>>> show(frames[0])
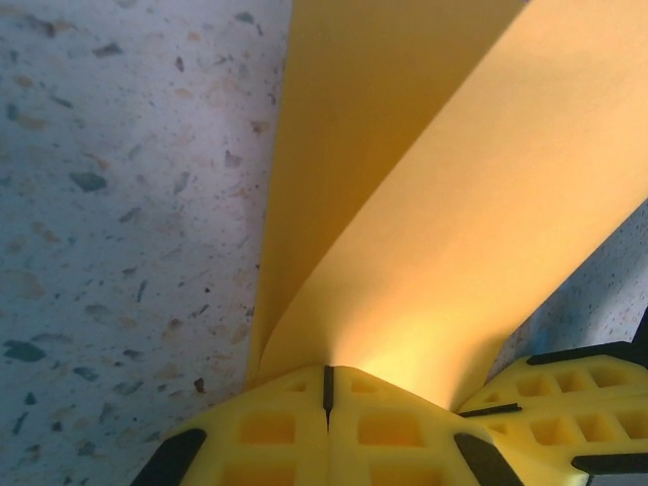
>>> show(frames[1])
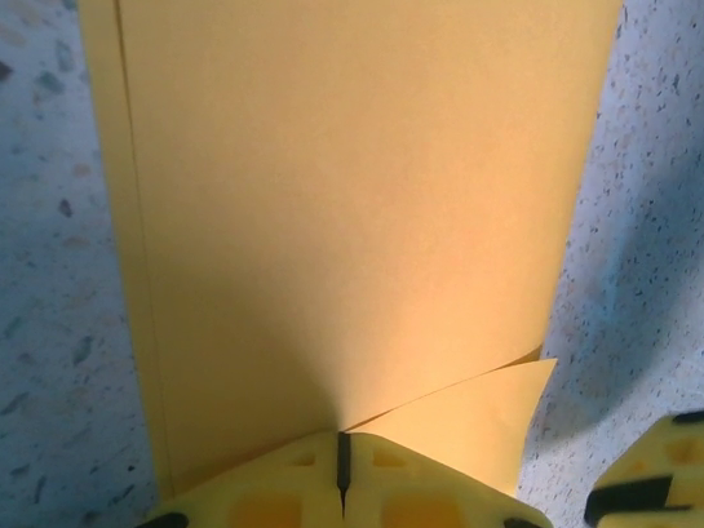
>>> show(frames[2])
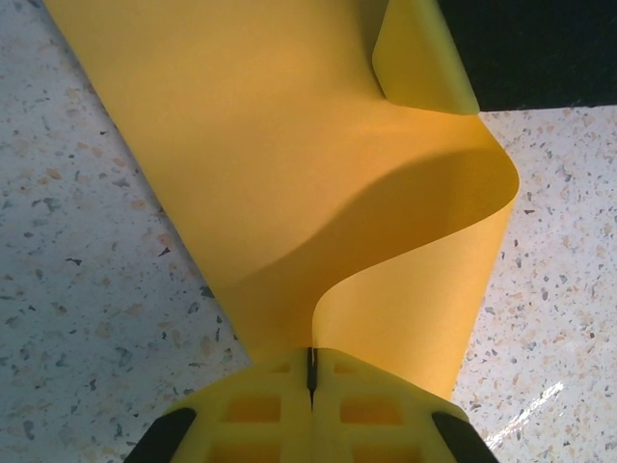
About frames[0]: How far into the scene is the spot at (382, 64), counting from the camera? About 0.075 m
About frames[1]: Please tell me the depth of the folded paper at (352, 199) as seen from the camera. About 0.079 m
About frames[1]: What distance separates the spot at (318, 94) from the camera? About 0.070 m
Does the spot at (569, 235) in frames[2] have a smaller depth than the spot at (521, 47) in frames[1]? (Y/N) N
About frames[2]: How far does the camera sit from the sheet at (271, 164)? About 0.105 m
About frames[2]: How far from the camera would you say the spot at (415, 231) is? About 0.117 m
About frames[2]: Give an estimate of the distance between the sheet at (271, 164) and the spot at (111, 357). About 0.066 m
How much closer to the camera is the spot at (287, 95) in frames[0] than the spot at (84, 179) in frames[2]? 0.027 m
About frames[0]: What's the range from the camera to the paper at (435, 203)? About 0.093 m
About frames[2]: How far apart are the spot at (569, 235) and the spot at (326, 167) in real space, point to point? About 0.095 m
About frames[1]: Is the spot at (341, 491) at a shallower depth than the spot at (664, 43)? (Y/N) Y
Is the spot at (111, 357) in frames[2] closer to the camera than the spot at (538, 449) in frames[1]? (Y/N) Y
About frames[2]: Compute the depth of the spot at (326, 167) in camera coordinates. About 0.109 m
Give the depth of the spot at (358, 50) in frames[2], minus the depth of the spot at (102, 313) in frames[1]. 0.051 m
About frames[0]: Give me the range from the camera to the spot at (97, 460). About 0.068 m
